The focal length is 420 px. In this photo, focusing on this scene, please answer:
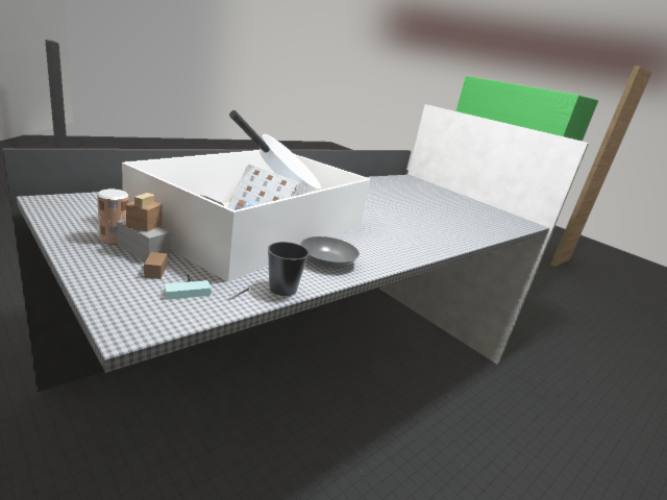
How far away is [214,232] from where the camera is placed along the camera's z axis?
3.110 feet

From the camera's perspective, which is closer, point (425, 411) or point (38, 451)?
point (38, 451)

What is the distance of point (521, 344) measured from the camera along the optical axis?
7.725ft

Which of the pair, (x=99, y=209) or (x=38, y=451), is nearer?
(x=99, y=209)

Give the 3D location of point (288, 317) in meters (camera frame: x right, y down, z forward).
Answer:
(-0.235, 0.349, 2.202)

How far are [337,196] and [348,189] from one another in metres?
0.061

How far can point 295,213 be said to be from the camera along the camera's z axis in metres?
1.087

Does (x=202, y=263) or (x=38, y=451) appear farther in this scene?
(x=38, y=451)

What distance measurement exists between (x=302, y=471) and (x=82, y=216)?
1.035 m

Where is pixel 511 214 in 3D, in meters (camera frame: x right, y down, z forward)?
(0.819, -0.166, 1.955)

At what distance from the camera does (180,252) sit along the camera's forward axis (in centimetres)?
103.5

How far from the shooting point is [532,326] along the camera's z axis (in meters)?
2.559

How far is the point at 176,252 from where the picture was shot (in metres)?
1.044

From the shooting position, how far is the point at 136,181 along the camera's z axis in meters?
1.064

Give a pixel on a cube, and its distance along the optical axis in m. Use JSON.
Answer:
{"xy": [144, 217], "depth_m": 0.961}

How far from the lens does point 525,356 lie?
2.248 m

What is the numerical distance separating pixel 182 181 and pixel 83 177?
1.118 feet

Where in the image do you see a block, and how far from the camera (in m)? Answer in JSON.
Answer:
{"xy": [187, 290], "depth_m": 0.870}

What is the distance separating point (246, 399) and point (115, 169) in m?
0.955

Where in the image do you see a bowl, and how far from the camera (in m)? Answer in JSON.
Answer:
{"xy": [329, 251], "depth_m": 1.197}
